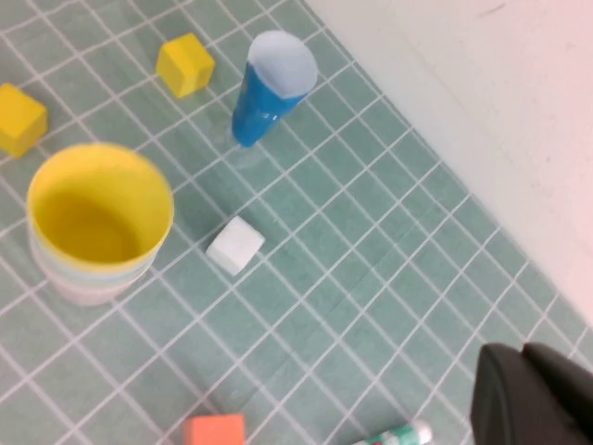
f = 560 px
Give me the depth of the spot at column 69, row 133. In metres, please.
0.489 metres.
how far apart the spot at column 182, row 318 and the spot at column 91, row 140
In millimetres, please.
176 millimetres.
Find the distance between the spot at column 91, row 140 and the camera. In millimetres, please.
495 millimetres.
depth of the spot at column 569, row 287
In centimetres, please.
64.6 centimetres.
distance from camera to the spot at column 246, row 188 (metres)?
0.539 metres.
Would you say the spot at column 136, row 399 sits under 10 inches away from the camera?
No.
